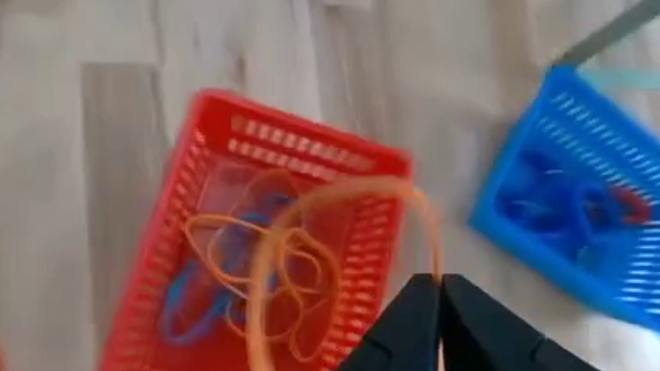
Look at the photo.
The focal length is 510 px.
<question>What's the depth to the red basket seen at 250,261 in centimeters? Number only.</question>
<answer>28.3</answer>
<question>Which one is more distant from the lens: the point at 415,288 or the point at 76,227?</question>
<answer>point at 76,227</answer>
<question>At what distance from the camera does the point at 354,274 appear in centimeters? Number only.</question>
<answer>28.1</answer>
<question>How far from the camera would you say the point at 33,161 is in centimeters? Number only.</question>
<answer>28.5</answer>
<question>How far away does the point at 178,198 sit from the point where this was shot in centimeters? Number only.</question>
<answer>25.5</answer>
